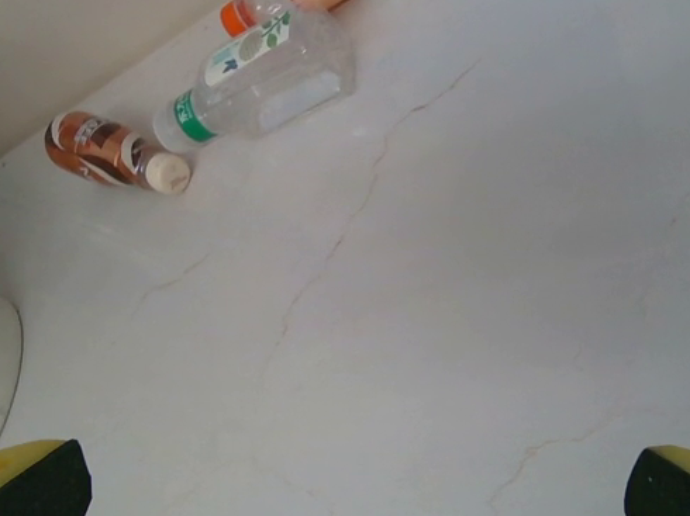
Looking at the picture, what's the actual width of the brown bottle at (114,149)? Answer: 5.4 centimeters
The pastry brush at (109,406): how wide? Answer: not in view
